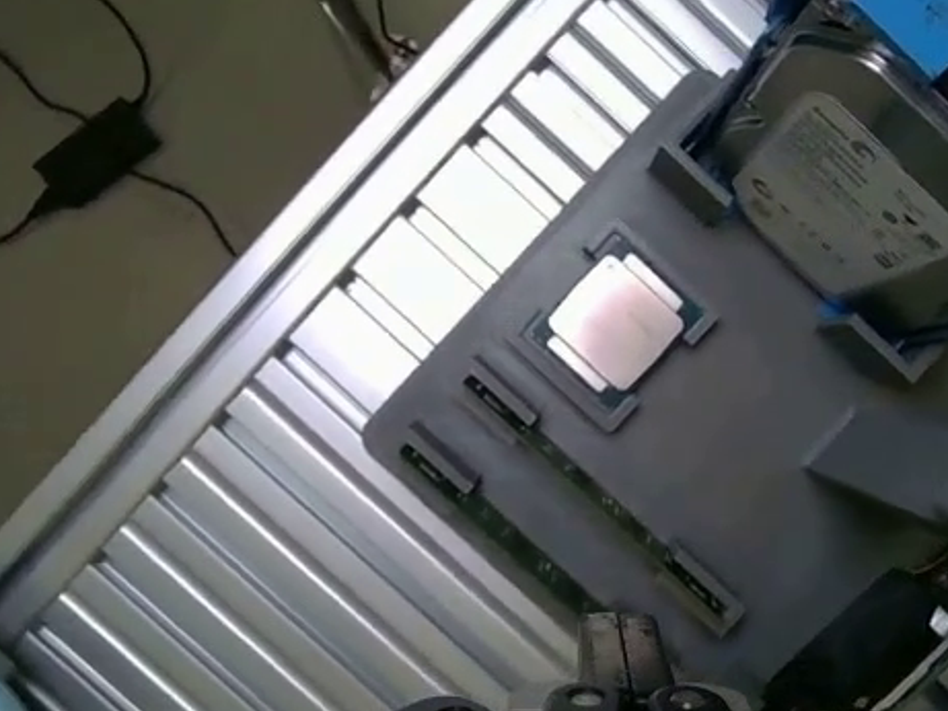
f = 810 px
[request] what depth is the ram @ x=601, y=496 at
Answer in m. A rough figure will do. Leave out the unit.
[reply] 0.33
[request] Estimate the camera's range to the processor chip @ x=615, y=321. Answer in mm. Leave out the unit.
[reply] 314
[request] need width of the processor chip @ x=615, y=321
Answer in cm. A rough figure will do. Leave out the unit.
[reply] 5
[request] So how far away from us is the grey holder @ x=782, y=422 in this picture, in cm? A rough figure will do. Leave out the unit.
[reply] 33
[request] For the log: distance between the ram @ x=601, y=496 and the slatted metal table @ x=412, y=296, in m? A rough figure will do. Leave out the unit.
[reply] 0.11
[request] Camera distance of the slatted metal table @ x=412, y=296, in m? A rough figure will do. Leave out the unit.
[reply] 0.34
